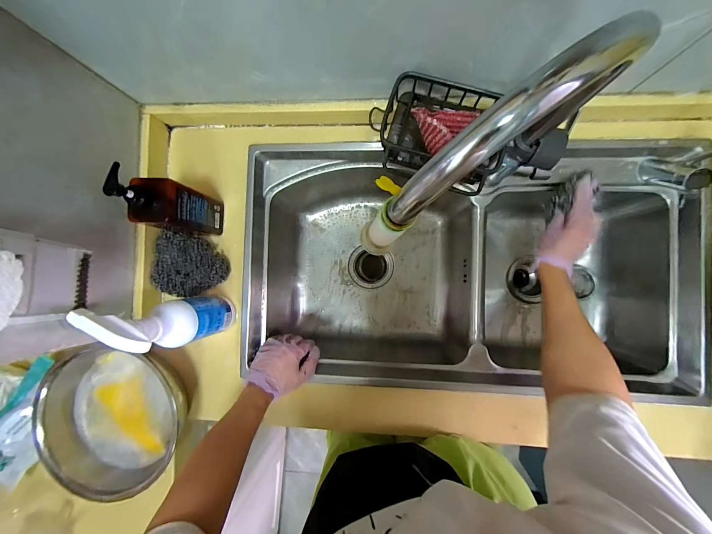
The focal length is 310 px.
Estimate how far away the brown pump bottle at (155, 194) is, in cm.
47.3
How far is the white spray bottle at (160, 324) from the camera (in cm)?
45.2
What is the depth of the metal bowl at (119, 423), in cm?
52.4
